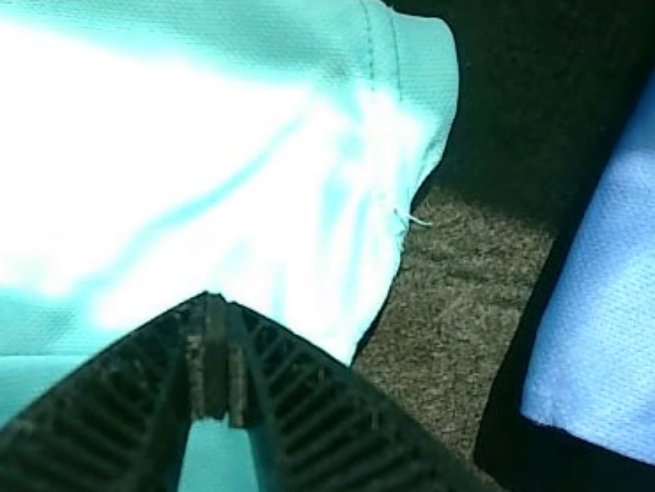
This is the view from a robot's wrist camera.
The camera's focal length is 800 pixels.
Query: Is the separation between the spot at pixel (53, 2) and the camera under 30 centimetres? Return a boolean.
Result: true
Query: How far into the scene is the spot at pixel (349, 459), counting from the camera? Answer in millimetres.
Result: 97 millimetres
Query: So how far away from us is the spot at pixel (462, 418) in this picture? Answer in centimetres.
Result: 24.3 centimetres
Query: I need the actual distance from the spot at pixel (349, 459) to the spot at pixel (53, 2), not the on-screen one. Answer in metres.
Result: 0.166 metres
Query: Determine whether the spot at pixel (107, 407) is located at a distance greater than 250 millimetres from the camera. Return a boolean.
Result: false
